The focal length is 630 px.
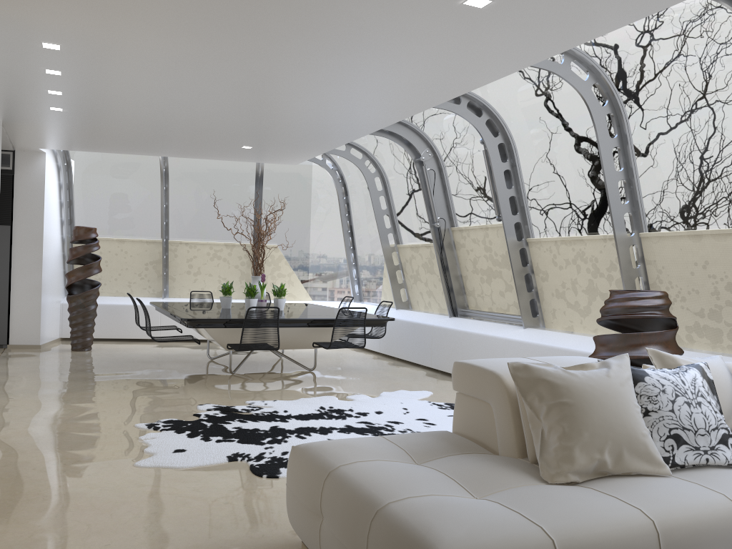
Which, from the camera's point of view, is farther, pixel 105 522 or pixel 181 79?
pixel 181 79

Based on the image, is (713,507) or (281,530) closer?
(713,507)

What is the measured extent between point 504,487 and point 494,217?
17.7 feet

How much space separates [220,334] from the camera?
23.3 feet

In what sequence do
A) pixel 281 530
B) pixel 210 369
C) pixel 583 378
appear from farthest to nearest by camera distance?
1. pixel 210 369
2. pixel 281 530
3. pixel 583 378

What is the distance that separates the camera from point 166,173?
10526mm

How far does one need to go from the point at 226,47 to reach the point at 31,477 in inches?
124

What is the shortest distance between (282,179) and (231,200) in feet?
3.11

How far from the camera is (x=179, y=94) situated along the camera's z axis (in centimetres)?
591

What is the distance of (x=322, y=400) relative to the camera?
6.29m

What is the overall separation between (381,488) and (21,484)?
2.46 m

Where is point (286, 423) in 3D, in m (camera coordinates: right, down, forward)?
(-0.67, 1.25, 5.31)

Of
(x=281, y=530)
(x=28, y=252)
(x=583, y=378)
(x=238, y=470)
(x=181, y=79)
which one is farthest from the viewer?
(x=28, y=252)

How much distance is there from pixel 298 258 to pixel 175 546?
8609mm

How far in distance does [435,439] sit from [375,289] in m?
8.06

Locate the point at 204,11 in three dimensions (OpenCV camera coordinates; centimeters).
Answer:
(-101, -165, 396)

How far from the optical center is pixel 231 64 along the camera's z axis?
4999 millimetres

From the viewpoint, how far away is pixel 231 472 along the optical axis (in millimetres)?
4043

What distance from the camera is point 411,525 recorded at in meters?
2.10

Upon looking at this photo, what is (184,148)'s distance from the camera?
8639mm

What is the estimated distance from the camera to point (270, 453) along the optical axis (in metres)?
4.43

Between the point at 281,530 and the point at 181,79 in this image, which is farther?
the point at 181,79

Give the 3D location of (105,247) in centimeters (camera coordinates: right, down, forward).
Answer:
(-439, -45, 1069)
